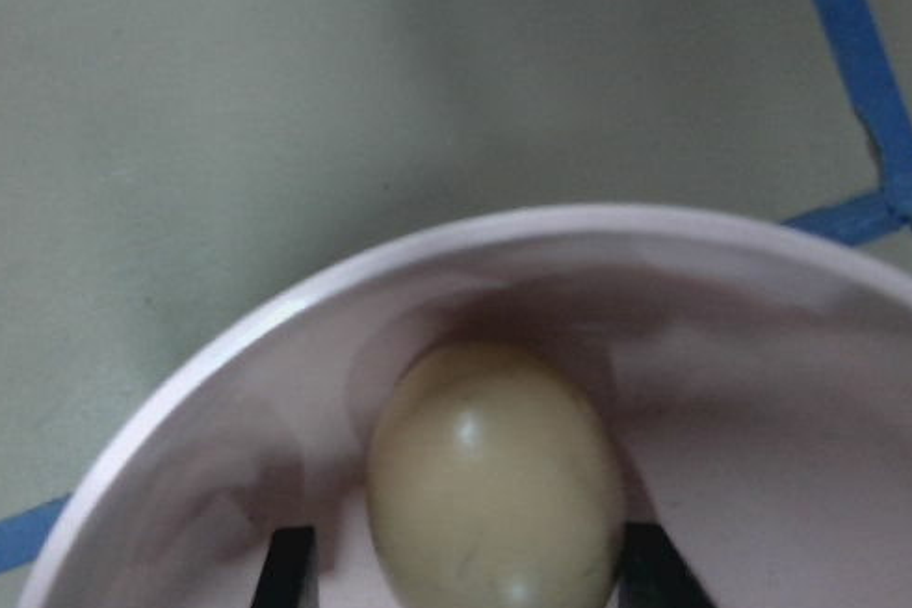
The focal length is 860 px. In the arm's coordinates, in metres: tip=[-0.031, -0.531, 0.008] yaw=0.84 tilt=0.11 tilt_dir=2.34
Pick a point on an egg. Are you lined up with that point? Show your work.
Egg: pixel (496, 504)
Where the gripper would land: (465, 576)
Offset right in the picture: about 0.005 m
Offset up in the picture: about 0.019 m
Picture right, in the arm's axes = (cos(yaw), sin(yaw)) = (cos(0.84), sin(0.84)) = (0.667, 0.745)
Picture up, in the arm's axes = (-sin(yaw), cos(yaw)) = (-0.745, 0.667)
Move = offset right * picture right + offset up * picture up = 0.005 * (0.667, 0.745) + 0.019 * (-0.745, 0.667) = (-0.011, 0.016) m
Target = tip + move = (-0.031, -0.531) + (-0.011, 0.016) = (-0.042, -0.515) m
Length of the move = sqrt((-0.011)^2 + 0.016^2) = 0.019 m
Lined up (within 0.02 m)? 0.019 < 0.02, so yes
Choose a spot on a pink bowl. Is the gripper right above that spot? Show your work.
Pink bowl: pixel (803, 378)
Where the gripper would land: (465, 576)
Offset right in the picture: about 0.064 m
Offset up in the picture: about 0.035 m
Picture right, in the arm's axes = (cos(yaw), sin(yaw)) = (cos(0.84), sin(0.84)) = (0.667, 0.745)
Picture up, in the arm's axes = (-sin(yaw), cos(yaw)) = (-0.745, 0.667)
Move = offset right * picture right + offset up * picture up = 0.064 * (0.667, 0.745) + 0.035 * (-0.745, 0.667) = (0.017, 0.071) m
Target = tip + move = (-0.031, -0.531) + (0.017, 0.071) = (-0.014, -0.460) m
Length of the move = sqrt(0.017^2 + 0.071^2) = 0.073 m
Lined up (within 0.02 m)? 0.073 >= 0.02, so no
